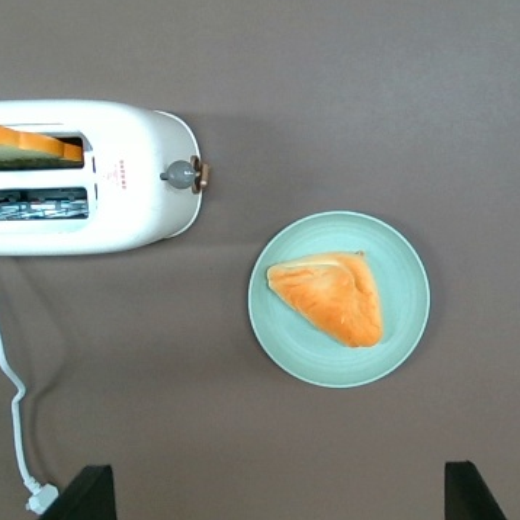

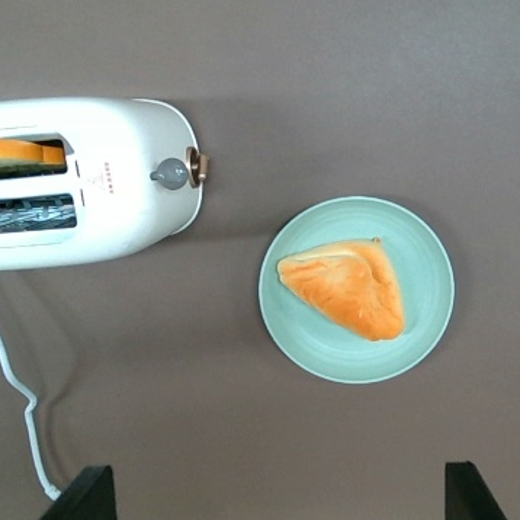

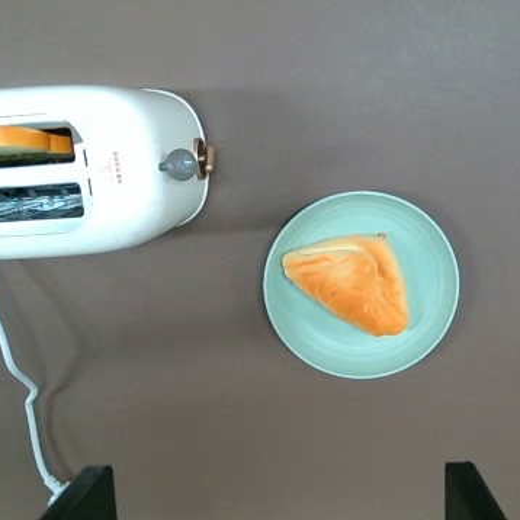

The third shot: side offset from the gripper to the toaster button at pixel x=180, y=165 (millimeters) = left 96
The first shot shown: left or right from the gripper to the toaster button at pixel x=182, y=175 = left
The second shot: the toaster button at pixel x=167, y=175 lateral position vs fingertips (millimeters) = left 107
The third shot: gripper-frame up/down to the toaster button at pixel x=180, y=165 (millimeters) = up 95
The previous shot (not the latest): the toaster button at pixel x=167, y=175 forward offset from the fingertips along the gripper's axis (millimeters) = 283
